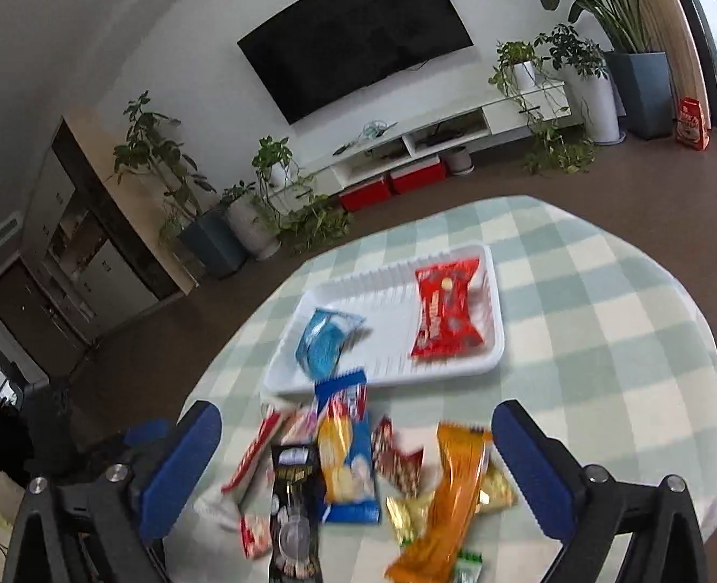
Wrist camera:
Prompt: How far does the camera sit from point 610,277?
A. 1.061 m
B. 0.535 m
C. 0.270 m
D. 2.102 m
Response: C.

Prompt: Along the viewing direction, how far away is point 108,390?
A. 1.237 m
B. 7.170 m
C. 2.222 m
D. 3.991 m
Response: C.

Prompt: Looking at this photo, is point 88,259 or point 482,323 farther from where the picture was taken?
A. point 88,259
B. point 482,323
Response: A.

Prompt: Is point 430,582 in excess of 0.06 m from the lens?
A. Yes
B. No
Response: A.

